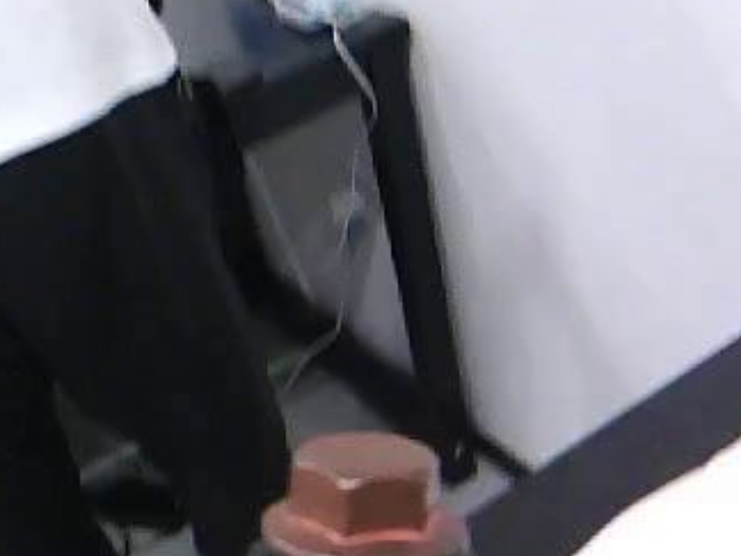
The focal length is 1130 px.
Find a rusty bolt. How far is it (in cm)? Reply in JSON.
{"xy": [360, 511], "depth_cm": 10.4}
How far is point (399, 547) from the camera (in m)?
0.104
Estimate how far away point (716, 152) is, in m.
1.021
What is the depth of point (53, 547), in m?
0.946
